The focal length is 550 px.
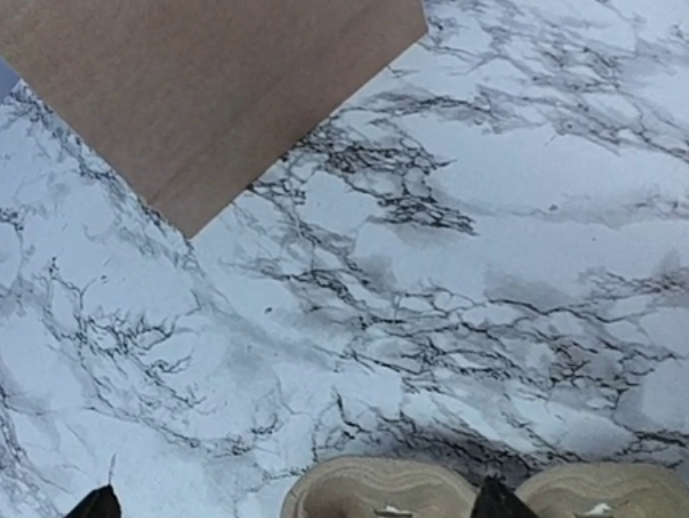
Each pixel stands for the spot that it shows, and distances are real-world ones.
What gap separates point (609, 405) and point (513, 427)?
5.9 cm

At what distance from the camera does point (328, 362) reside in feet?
1.11

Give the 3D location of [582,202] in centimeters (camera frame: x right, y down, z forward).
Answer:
(15.8, -3.6, 34.2)

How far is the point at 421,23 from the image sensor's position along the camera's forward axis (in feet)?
1.37

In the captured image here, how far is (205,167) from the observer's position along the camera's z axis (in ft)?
1.18

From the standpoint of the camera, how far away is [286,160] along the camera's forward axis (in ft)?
1.34

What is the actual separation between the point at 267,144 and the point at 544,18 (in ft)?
0.83

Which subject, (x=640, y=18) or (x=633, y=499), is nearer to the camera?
(x=633, y=499)

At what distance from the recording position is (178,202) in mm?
363

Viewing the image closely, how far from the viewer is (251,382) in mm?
343

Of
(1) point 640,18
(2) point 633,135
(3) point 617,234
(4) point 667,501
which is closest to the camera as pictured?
(4) point 667,501

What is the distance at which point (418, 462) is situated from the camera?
26.1cm

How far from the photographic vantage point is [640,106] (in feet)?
1.18

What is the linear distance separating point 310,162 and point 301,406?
17.8 centimetres

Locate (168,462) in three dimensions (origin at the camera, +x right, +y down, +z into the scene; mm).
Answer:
(-113, 135, 332)

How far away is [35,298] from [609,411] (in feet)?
1.43

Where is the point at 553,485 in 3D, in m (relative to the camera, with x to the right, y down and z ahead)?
(0.104, 0.110, 0.243)

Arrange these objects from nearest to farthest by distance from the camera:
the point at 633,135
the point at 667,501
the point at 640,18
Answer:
the point at 667,501 → the point at 633,135 → the point at 640,18

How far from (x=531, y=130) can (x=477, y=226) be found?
0.09 metres

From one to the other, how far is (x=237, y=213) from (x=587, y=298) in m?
0.25

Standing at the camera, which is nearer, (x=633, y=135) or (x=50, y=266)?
(x=633, y=135)

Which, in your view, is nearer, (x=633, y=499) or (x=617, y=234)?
(x=633, y=499)

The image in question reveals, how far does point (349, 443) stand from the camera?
1.035 ft
